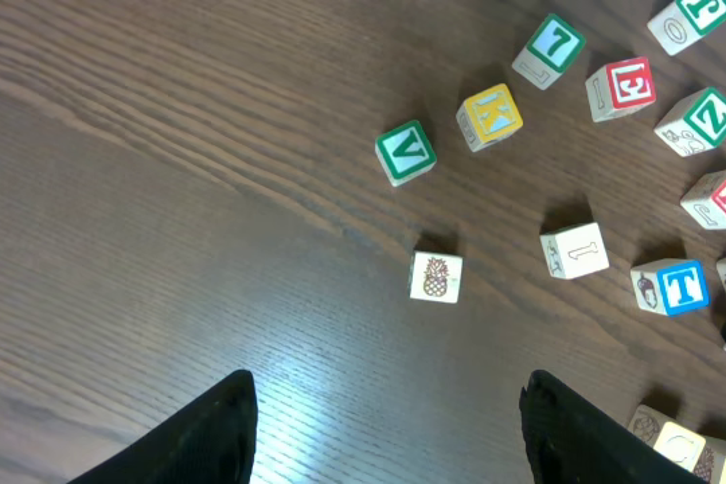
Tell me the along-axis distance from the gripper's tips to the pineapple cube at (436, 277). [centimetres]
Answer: around 16.7 cm
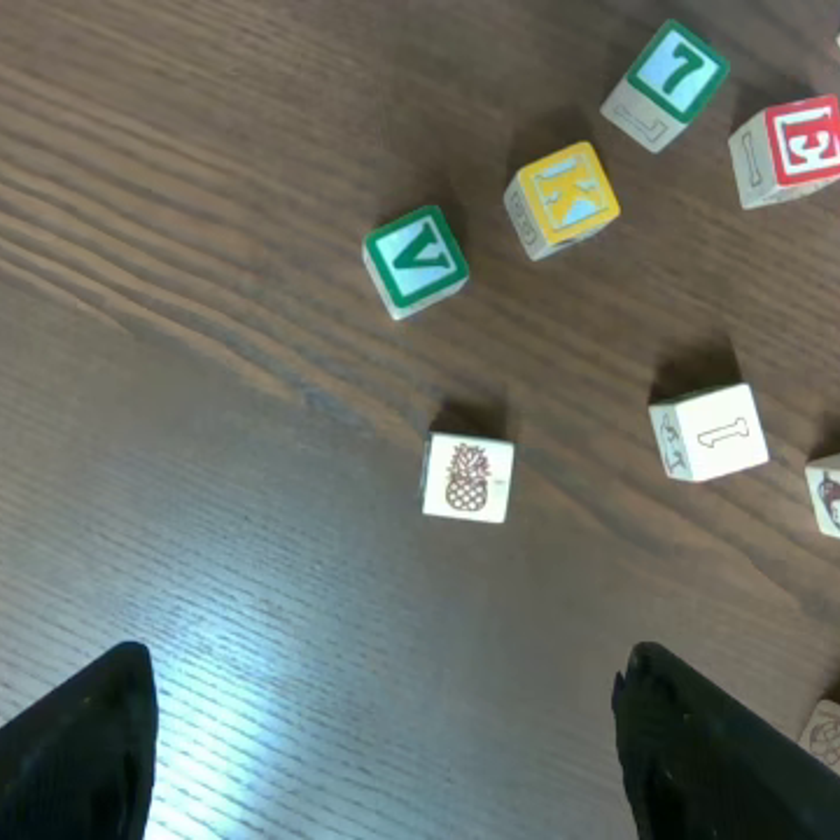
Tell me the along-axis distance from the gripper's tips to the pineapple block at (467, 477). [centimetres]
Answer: around 16.8 cm
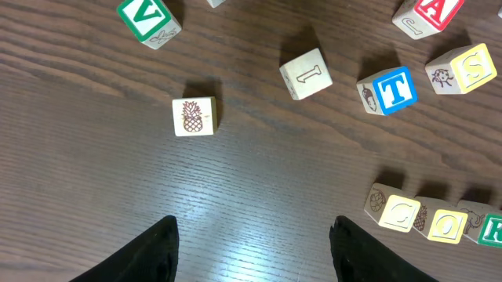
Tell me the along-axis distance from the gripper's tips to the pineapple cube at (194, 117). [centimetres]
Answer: around 11.6 cm
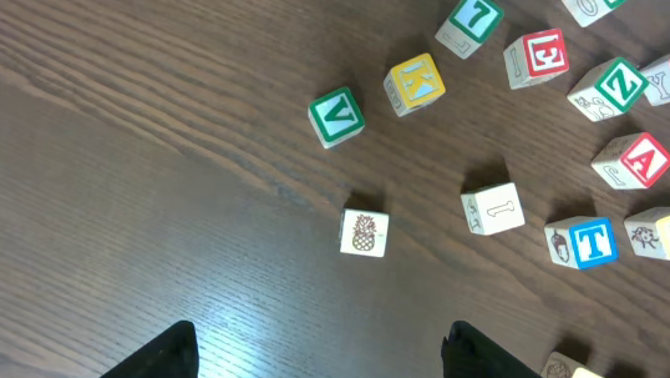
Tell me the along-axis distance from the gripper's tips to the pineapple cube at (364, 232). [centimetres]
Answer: around 16.8 cm
